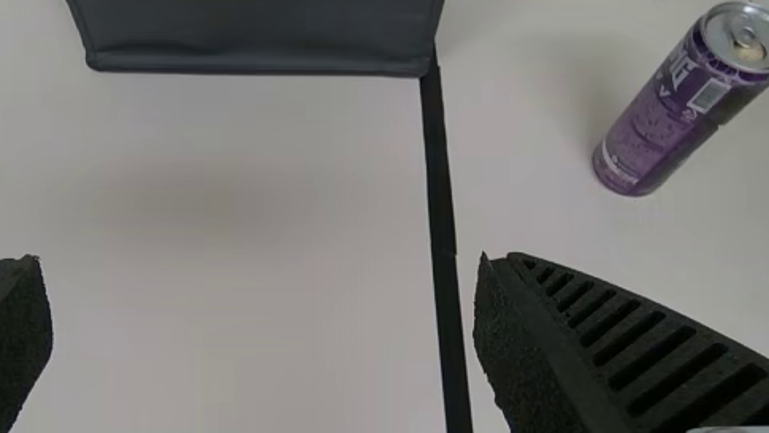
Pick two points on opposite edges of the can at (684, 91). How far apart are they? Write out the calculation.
Physical size ≈ 5.5 cm
Edges: (660, 65), (717, 128)
Size in pixels = √((717 - 660)² + (128 - 65)²) = 85 px
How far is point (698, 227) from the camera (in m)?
0.48
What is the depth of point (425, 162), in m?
0.51
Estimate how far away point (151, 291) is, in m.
0.46
